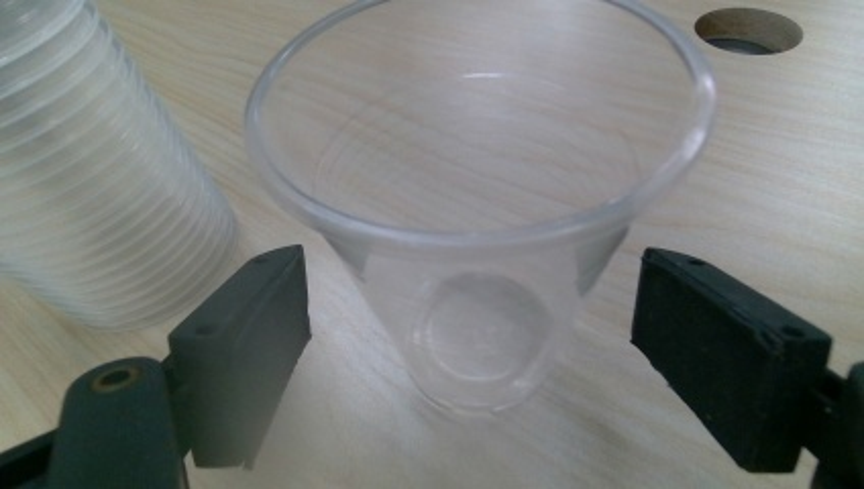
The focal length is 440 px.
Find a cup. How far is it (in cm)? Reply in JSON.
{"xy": [119, 219], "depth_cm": 12.9}
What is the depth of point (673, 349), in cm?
8.5
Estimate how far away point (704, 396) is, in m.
0.078
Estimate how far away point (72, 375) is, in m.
0.149
